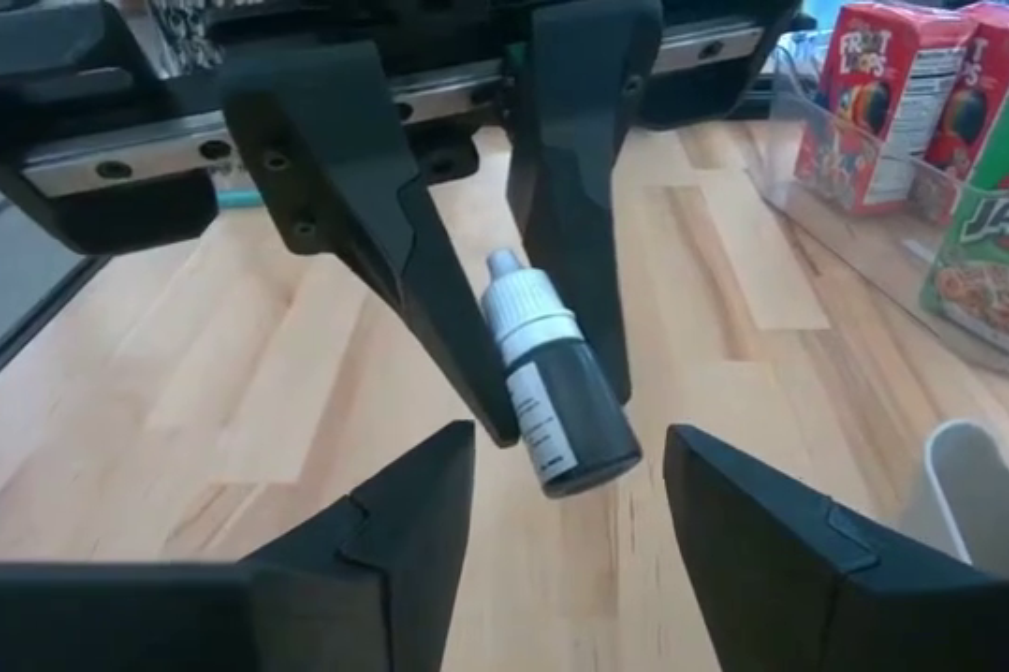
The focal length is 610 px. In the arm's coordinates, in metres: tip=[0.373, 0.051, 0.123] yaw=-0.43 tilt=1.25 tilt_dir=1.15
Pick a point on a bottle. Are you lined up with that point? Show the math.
Bottle: at (577, 437)
Where the gripper would land if lowered straight down: (583, 445)
Offset right in the picture ≈ -0.002 m
Offset up in the picture ≈ -0.004 m
Picture right, in the arm's axes = (cos(yaw), sin(yaw)) = (cos(-0.43), sin(-0.43)) = (0.909, -0.417)
Picture up, in the arm's axes = (-sin(yaw), cos(yaw)) = (0.417, 0.909)
Move = offset right × picture right + offset up × picture up = -0.002 × (0.909, -0.417) + (-0.004) × (0.417, 0.909) = (-0.003, -0.003) m
Goal = tip + move = (0.373, 0.051) + (-0.003, -0.003) = (0.370, 0.048) m
Length of the move = √((-0.003)² + (-0.003)²) = 0.004 m
Lined up (within 0.02 m)? 0.004 < 0.02, so yes
